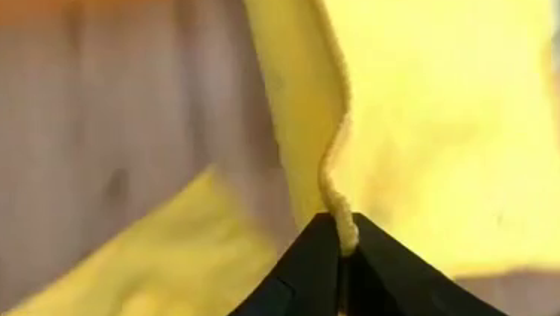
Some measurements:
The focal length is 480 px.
- pixel 207,201 distance to camera: 40.4 cm
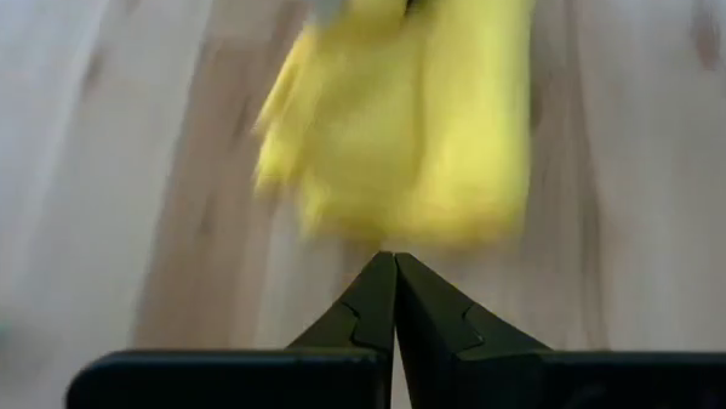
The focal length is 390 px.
- pixel 716,316 distance to camera: 16.9 cm
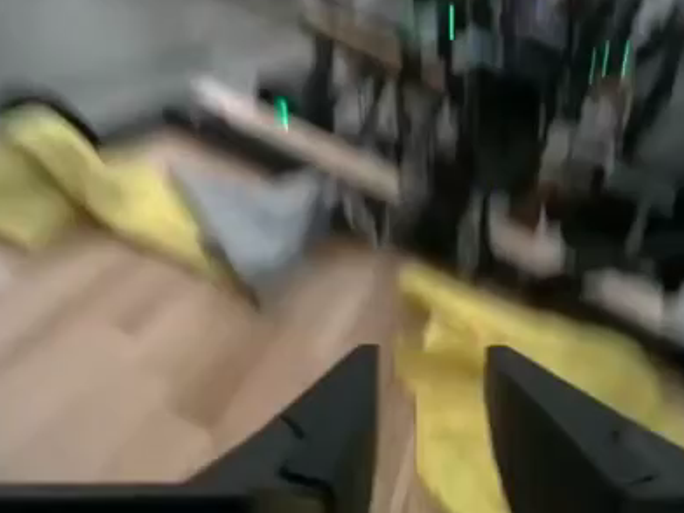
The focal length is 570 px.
- pixel 128,136 distance to camera: 66.4 cm
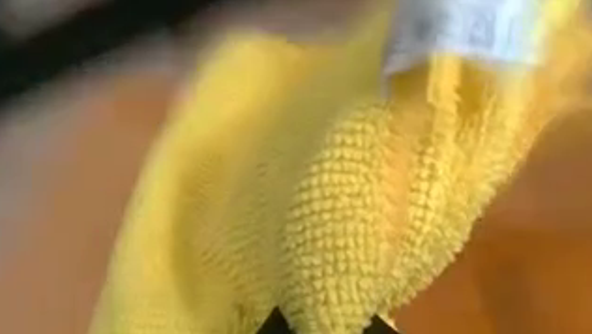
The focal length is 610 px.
- pixel 321,248 distance to camera: 9.2 cm
